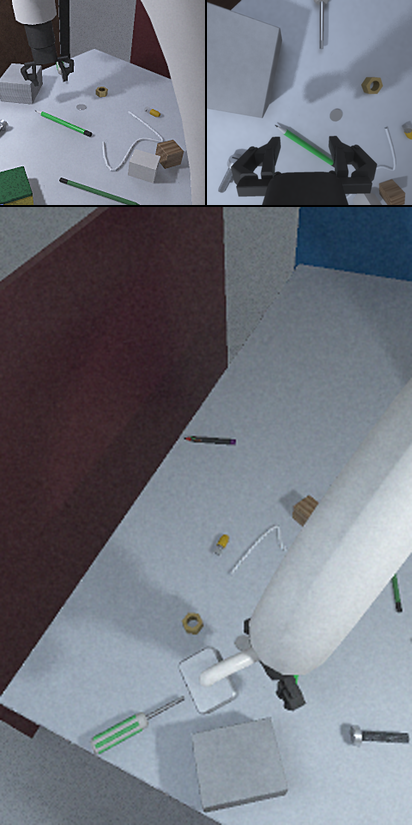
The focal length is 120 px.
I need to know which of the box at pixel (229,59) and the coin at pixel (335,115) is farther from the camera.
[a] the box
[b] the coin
[b]
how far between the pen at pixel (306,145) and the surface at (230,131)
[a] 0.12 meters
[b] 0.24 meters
[a]
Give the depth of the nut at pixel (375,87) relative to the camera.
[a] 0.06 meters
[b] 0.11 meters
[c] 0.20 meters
[c]
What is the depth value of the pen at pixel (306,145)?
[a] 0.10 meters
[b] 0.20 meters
[b]
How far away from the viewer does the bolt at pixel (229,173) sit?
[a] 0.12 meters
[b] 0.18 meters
[b]
